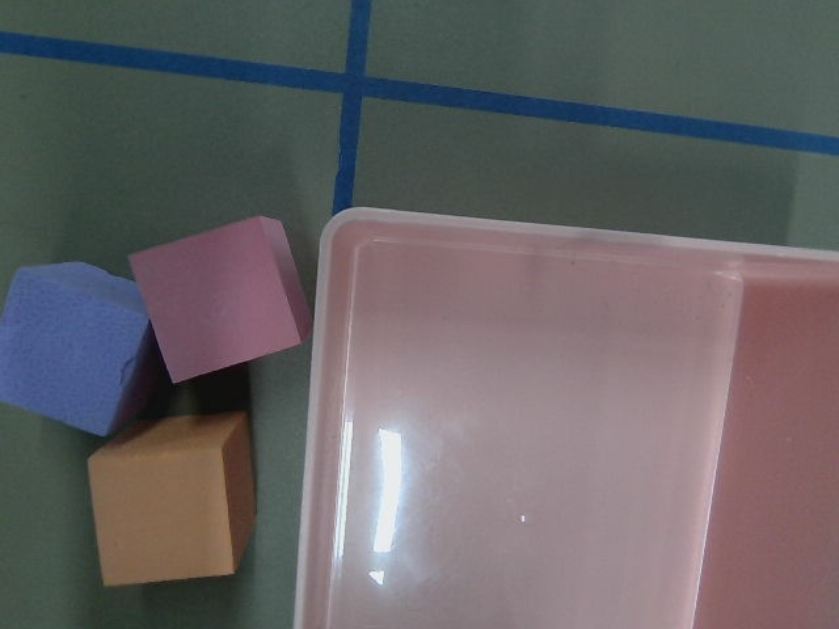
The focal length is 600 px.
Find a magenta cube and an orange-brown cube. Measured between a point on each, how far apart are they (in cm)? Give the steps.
Magenta cube: pixel (223, 291), depth ≈ 26.2 cm
Orange-brown cube: pixel (173, 478), depth ≈ 27.5 cm
Difference in the image plane ≈ 8.9 cm
Depth difference = 27.5 − 26.2 = 1.3 cm
Straight-line distance = √(difference in the image plane² + depth difference²) = √(8.9² + 1.3²) = 9.0 cm
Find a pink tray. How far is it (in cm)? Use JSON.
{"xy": [574, 426], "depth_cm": 34.4}
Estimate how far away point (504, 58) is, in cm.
31.9
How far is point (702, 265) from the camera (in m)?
0.336
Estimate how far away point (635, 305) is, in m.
0.339
